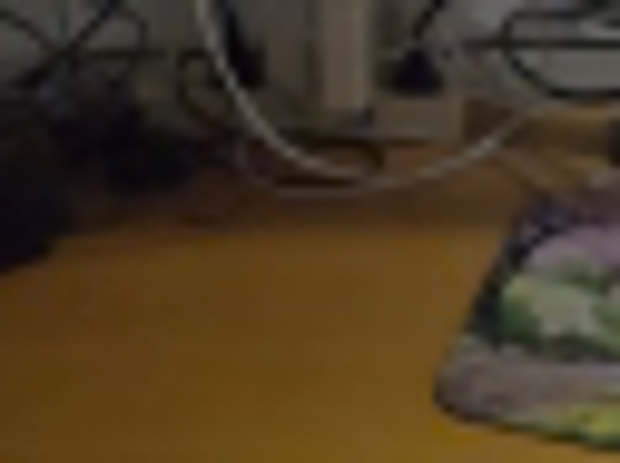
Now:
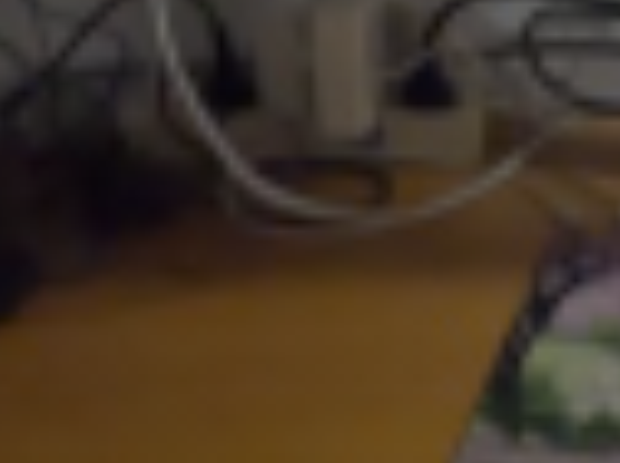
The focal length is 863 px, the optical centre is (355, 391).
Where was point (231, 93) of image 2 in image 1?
[243, 72]
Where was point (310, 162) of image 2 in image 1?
[310, 136]
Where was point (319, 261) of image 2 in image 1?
[322, 215]
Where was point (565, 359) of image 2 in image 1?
[539, 291]
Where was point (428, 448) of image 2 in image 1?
[422, 355]
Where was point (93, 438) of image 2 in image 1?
[130, 346]
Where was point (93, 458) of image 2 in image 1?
[131, 361]
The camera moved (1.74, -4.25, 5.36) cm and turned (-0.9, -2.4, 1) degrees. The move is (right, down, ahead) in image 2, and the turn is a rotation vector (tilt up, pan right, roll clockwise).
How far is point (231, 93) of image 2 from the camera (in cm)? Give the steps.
Same point in image 1: (243, 72)
Lens distortion: too large to triangulate
Estimated depth ≈ 52.1 cm
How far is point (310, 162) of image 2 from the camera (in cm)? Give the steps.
Same point in image 1: (310, 136)
Lens distortion: too large to triangulate
Estimated depth ≈ 52.0 cm
